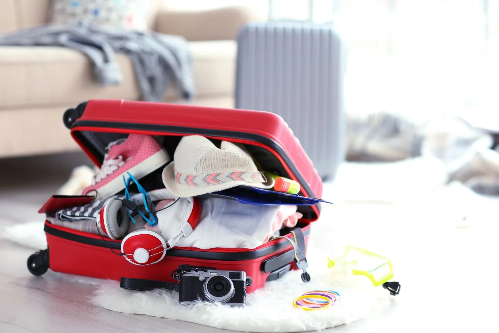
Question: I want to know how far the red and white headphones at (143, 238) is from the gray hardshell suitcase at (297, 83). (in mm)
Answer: 1129

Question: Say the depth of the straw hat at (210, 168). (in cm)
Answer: 162

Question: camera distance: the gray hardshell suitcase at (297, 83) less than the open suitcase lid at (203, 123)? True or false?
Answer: False

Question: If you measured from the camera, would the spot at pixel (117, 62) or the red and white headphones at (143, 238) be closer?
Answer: red and white headphones at (143, 238)

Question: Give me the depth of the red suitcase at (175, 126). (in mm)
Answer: 1642

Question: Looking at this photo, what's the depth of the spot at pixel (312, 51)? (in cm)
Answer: 255

